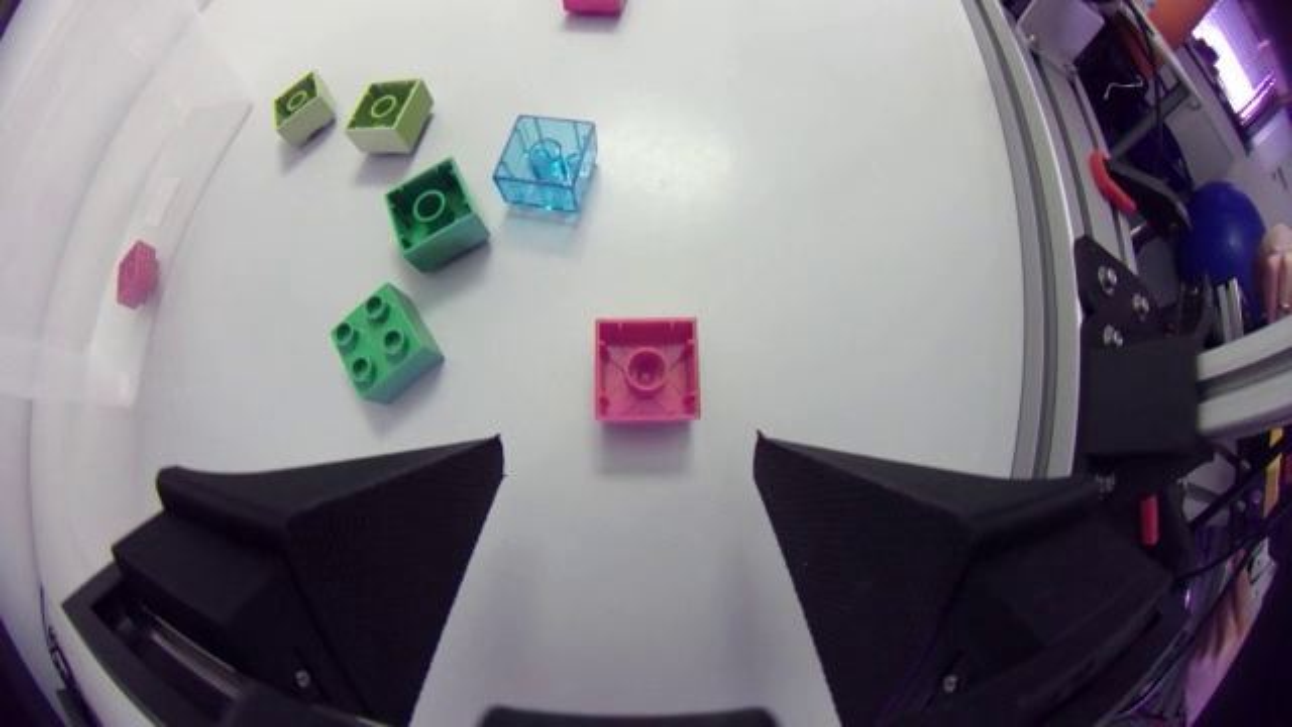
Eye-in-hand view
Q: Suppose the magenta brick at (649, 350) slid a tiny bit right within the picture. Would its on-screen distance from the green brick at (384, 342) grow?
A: Yes.
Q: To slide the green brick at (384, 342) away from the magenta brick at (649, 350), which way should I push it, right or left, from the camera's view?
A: Left.
